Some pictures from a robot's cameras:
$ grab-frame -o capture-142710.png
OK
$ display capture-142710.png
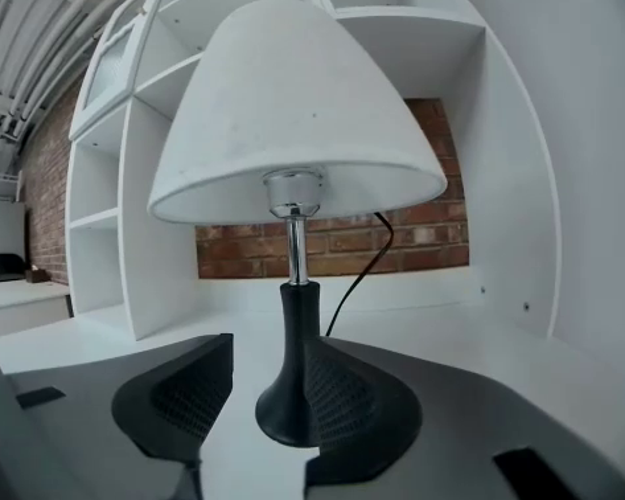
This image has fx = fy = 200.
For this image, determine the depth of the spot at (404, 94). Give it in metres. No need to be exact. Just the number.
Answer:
0.40
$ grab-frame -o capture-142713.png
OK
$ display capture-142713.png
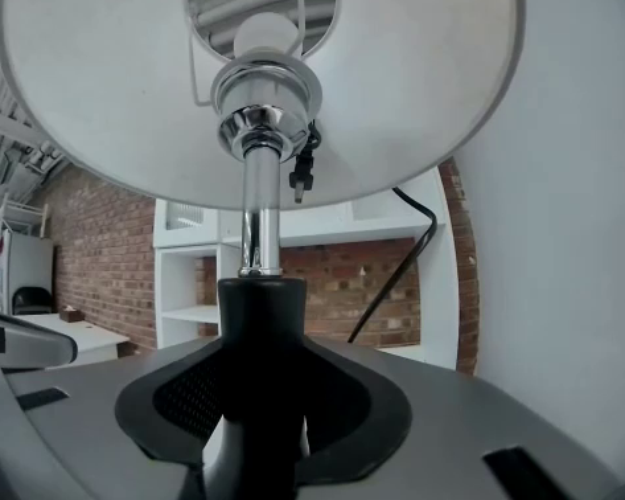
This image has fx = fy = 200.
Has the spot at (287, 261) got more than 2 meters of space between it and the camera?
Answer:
No.
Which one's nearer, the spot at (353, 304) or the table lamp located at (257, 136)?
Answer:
table lamp located at (257, 136)
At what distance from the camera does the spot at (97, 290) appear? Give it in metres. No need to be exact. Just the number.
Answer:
0.97
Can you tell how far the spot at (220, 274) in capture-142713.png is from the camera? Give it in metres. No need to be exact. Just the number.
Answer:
0.59
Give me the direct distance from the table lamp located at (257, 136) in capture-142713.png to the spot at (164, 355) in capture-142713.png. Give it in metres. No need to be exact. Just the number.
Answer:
0.11
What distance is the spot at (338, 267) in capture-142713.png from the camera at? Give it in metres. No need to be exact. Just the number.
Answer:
0.85
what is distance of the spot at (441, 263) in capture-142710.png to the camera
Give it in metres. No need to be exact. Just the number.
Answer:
0.50
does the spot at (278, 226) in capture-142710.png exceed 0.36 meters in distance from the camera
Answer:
Yes.
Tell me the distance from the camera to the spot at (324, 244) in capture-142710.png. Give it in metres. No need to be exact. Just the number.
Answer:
0.52
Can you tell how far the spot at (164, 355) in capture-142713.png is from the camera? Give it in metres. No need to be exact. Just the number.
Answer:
0.07
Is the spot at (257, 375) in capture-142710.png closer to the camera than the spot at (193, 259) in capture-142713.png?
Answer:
Yes.
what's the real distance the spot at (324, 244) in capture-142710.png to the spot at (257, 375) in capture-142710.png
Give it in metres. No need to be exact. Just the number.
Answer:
0.35
